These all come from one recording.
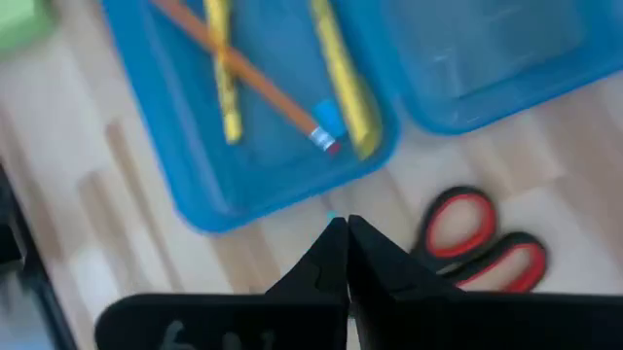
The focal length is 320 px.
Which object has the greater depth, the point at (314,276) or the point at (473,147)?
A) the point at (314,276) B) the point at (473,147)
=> B) the point at (473,147)
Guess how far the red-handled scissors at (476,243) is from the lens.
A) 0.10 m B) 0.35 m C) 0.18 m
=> C) 0.18 m
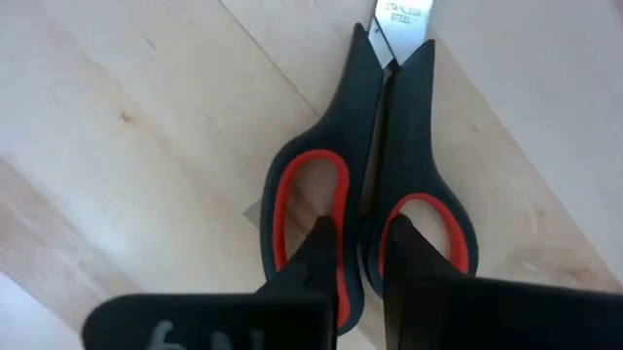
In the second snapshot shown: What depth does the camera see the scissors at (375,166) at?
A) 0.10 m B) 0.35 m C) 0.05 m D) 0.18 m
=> A) 0.10 m
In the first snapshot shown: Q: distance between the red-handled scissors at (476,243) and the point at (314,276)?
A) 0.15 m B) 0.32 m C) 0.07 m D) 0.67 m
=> A) 0.15 m
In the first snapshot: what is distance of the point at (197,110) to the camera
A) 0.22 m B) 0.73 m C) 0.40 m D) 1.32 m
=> A) 0.22 m
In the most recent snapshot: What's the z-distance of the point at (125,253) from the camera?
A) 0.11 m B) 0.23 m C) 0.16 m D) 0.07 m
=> A) 0.11 m
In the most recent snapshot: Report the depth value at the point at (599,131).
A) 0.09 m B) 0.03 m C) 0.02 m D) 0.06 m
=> A) 0.09 m
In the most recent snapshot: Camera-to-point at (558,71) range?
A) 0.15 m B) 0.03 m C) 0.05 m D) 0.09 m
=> D) 0.09 m
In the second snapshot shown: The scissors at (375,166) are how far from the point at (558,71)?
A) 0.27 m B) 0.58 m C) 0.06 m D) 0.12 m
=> C) 0.06 m
